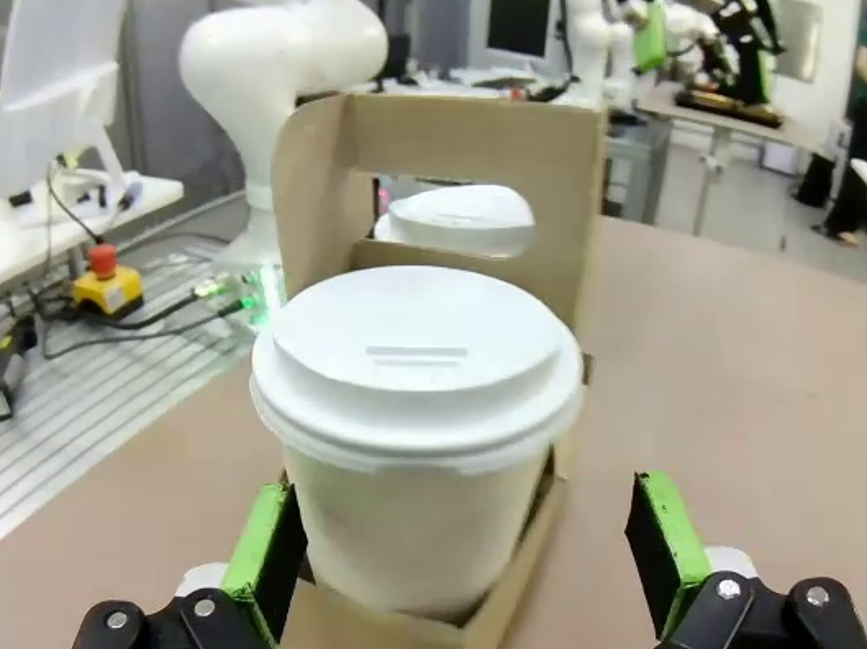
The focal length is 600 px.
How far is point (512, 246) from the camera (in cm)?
21.4
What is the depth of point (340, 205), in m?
0.197
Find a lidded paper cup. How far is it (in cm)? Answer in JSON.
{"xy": [415, 425], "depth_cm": 13.0}
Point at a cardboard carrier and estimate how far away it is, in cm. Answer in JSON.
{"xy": [553, 179], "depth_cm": 17.5}
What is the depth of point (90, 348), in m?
0.712
